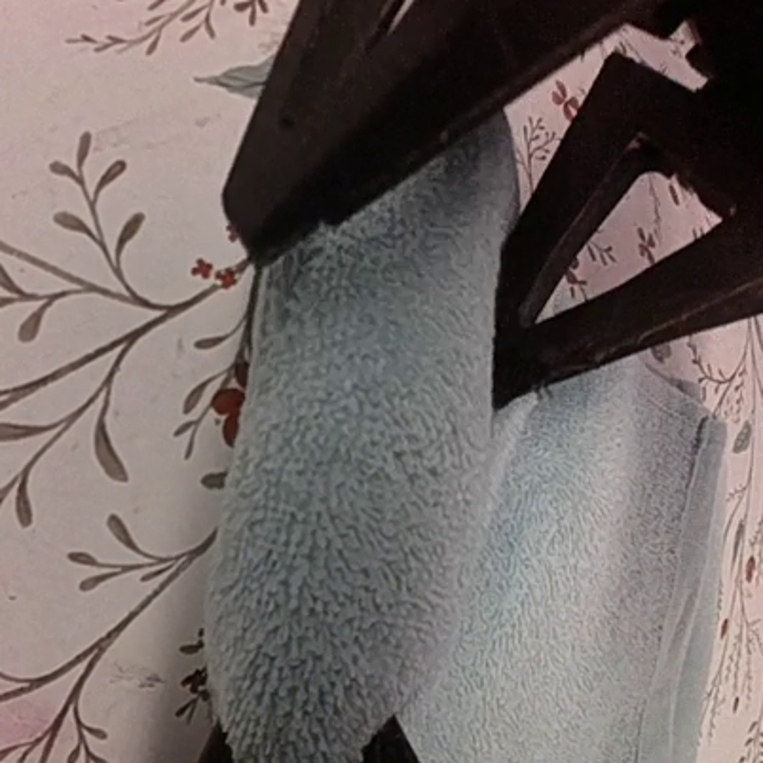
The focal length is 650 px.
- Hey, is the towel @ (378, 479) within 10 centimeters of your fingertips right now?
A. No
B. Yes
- B
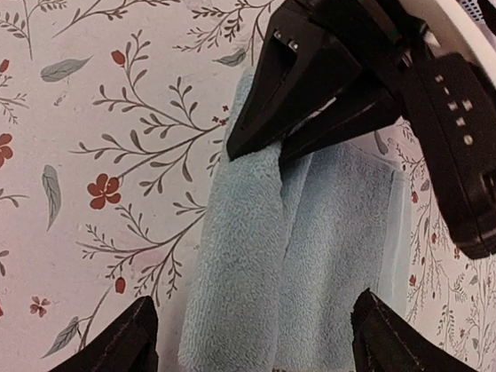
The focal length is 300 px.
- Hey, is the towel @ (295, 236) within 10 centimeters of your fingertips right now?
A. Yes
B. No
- A
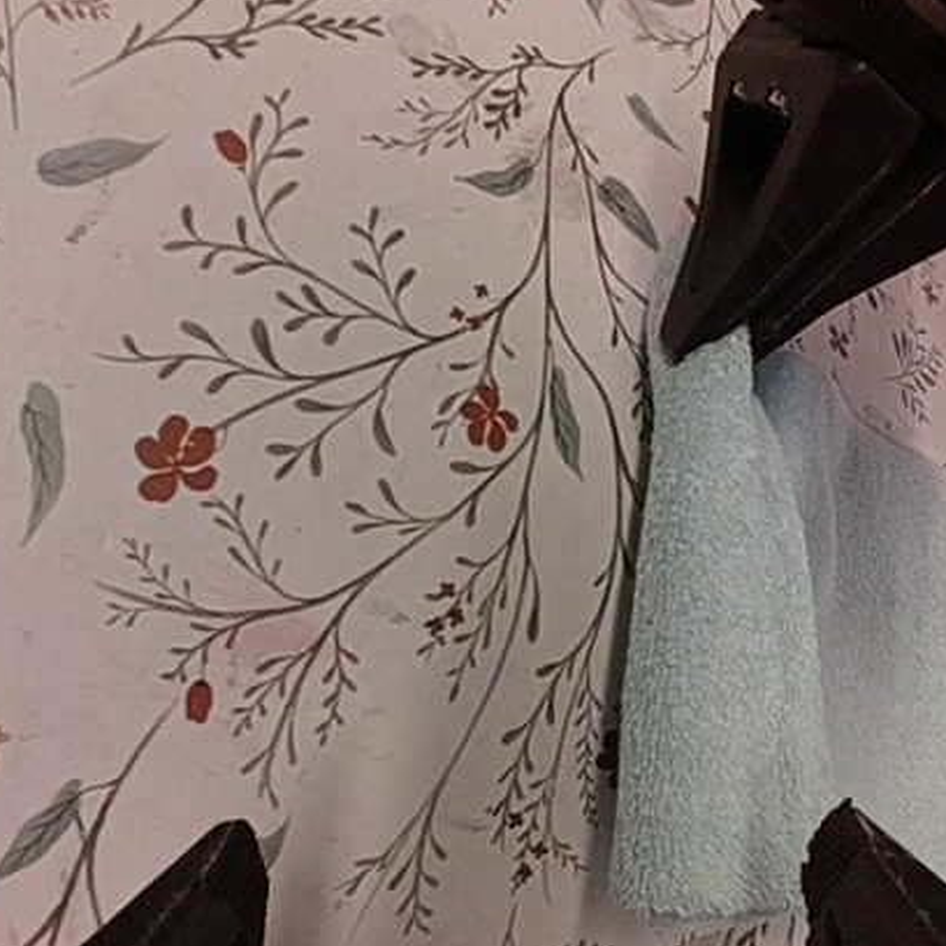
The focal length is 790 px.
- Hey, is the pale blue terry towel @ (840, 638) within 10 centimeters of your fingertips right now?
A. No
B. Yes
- A
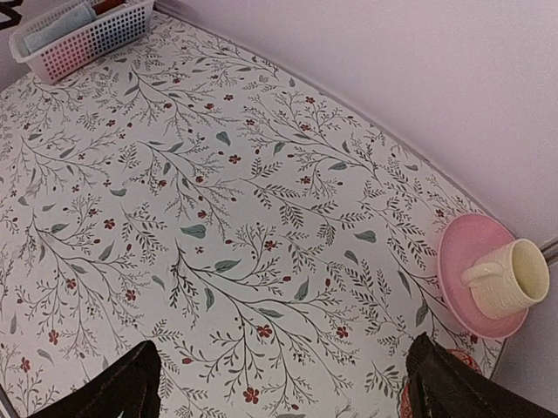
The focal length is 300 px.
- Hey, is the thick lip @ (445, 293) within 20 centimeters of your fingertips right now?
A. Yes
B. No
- B
